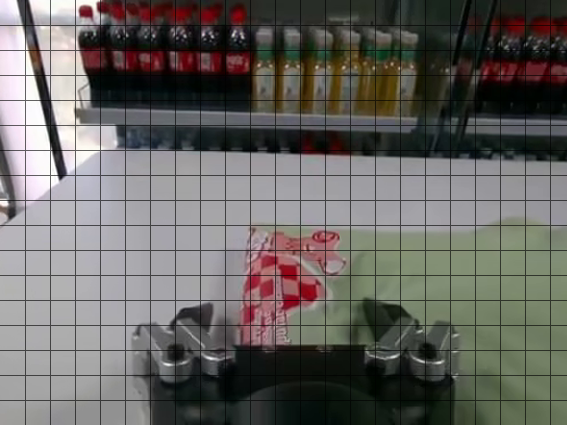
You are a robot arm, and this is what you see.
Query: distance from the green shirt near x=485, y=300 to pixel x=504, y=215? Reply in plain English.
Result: Estimated: 0.157 metres.
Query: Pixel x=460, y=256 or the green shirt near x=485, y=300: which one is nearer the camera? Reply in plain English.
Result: The green shirt near x=485, y=300 is closer.
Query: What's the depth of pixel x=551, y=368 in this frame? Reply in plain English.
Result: Roughly 0.217 metres from the viewpoint.
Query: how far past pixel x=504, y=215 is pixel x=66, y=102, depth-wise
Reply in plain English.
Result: Estimated 1.136 metres.
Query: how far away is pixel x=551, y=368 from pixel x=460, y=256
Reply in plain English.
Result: Estimated: 0.107 metres.
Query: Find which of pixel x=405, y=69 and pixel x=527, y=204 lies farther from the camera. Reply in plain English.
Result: Pixel x=405, y=69 is further.
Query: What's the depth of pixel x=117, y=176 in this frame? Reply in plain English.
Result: That's 0.417 metres.
